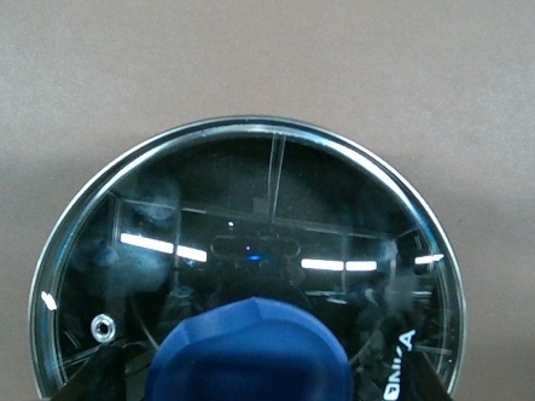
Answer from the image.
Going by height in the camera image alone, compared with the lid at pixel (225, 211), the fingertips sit lower.
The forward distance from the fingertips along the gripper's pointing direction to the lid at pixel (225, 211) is 2.7 centimeters.
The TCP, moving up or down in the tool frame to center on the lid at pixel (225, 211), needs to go 5.5 centimeters up.
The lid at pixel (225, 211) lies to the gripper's left.
